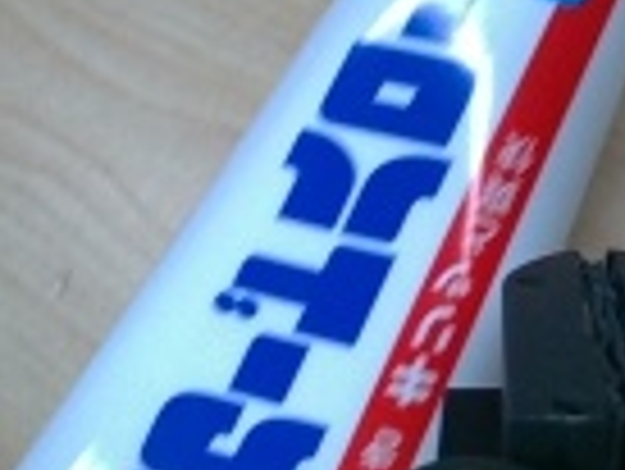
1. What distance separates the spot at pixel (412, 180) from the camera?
Approximately 4.7 inches.
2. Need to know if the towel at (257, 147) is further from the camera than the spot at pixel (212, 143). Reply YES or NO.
Not found.
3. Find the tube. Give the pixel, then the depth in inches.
(339, 221), 4.7 inches
